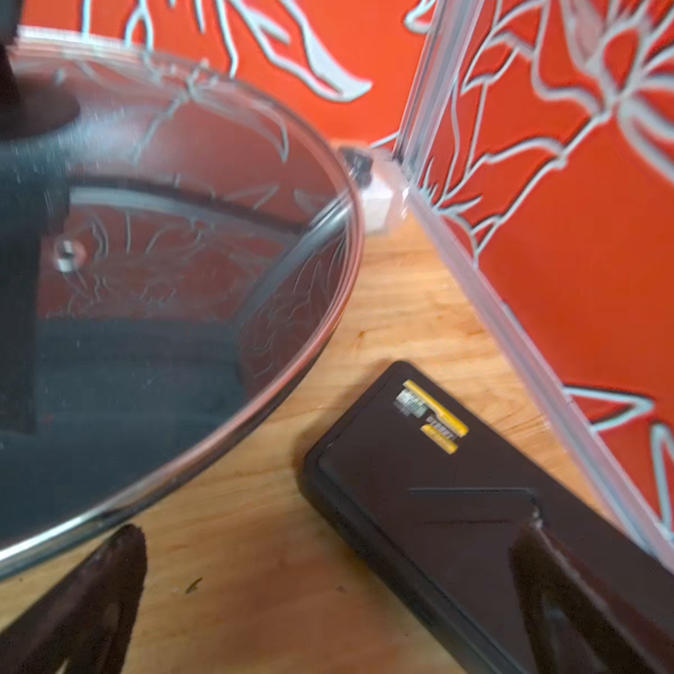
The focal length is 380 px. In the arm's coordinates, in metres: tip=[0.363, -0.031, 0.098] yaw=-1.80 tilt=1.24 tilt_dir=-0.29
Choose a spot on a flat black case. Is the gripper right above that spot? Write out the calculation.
Flat black case: at (445, 495)
Spot straight below the gripper: (296, 612)
Gap right in the image ≈ 0.064 m
Gap up in the image ≈ 0.040 m
Image right, in the arm's axes = (cos(yaw), sin(yaw)) = (cos(-1.80), sin(-1.80)) = (-0.227, -0.974)
Image up, in the arm's axes = (-sin(yaw), cos(yaw)) = (0.974, -0.227)
Move = gap right · image right + gap up · image up = 0.064 · (-0.227, -0.974) + 0.040 · (0.974, -0.227) = (0.024, -0.071) m
New position = tip + move = (0.363, -0.031) + (0.024, -0.071) = (0.387, -0.102) m
Distance to move = √(0.024² + (-0.071)²) = 0.075 m
Lined up (within 0.02 m)? 0.075 ≥ 0.02, so no
